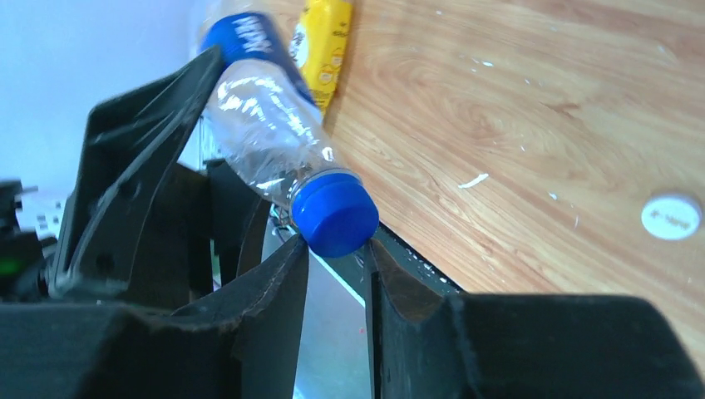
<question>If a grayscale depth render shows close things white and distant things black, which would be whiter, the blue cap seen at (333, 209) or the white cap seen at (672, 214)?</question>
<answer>the blue cap</answer>
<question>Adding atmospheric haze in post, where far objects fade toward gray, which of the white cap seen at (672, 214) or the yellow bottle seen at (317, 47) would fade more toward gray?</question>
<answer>the yellow bottle</answer>
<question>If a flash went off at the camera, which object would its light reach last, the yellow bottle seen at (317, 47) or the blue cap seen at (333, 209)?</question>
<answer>the yellow bottle</answer>
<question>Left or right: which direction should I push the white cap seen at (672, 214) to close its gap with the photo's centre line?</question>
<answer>left</answer>
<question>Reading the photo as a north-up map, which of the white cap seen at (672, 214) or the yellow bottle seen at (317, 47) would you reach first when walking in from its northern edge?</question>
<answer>the yellow bottle</answer>
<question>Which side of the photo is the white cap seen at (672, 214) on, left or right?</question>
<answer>right</answer>
